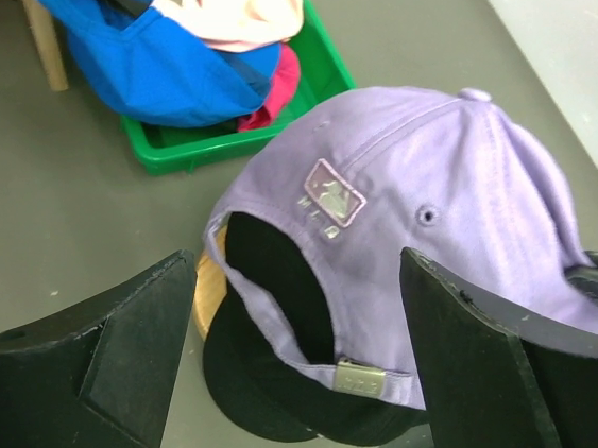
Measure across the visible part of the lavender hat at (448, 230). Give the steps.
Physical span ≈ 15.6 cm
Endpoints: (246, 312), (566, 183)
Apparent span = √((566 - 246)² + (312 - 183)²) = 345 px
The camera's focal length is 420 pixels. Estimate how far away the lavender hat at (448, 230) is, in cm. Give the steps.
Depth = focal length × physical span / apparent span = 420 × 15.6 / 345 = 19.0 cm
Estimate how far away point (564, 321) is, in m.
0.178
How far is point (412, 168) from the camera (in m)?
0.173
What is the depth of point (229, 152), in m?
0.401
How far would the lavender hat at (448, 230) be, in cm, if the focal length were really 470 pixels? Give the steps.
Depth = focal length × physical span / apparent span = 470 × 15.6 / 345 = 21.3 cm
